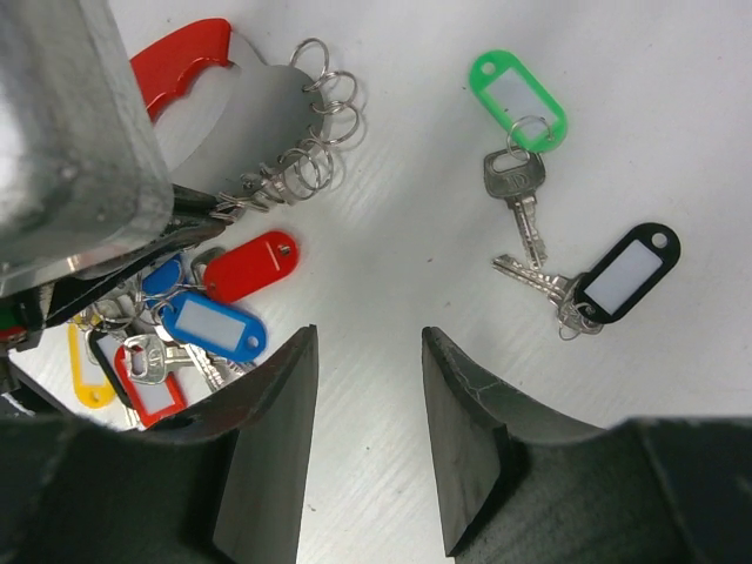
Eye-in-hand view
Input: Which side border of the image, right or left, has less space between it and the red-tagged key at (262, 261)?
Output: Left
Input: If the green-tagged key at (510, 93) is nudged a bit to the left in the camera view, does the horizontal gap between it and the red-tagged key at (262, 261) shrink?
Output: Yes
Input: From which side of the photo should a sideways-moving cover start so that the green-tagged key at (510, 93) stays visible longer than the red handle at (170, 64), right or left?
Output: Left
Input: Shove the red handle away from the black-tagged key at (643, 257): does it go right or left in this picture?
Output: Left
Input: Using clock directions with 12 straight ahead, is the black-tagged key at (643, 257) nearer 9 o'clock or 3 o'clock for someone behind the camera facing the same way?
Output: 3 o'clock
